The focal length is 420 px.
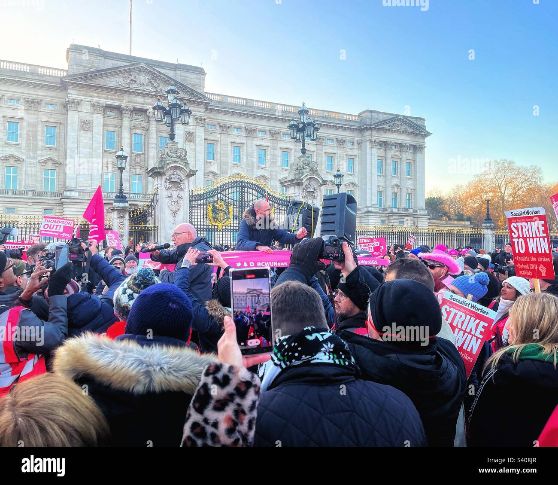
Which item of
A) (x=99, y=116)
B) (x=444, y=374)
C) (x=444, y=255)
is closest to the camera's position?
(x=444, y=374)

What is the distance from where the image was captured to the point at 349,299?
3.04 metres

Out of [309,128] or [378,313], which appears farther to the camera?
[309,128]

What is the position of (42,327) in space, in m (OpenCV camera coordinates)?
(-1.64, 0.59, 2.95)

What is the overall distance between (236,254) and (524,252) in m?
3.49

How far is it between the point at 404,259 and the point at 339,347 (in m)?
1.98

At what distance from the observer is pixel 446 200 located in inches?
2847

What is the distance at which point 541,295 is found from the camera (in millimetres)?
2742

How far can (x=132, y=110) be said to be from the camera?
4125cm

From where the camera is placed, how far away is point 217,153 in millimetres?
45938

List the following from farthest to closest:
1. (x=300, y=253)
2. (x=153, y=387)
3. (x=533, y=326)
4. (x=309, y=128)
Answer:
(x=309, y=128) → (x=300, y=253) → (x=533, y=326) → (x=153, y=387)

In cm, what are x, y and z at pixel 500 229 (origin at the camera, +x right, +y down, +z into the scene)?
(1521, -91, 2911)

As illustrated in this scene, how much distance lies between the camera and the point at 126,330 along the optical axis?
2.36 m

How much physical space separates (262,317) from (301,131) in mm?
14819

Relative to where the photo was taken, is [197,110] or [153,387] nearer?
[153,387]

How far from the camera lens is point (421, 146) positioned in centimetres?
5469

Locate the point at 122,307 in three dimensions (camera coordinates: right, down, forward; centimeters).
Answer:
(-114, 48, 310)

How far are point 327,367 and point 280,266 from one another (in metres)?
3.71

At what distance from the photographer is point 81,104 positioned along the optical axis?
38906 millimetres

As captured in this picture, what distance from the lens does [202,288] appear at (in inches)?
187

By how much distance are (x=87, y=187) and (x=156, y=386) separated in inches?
1608

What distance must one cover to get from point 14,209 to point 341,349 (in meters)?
42.7
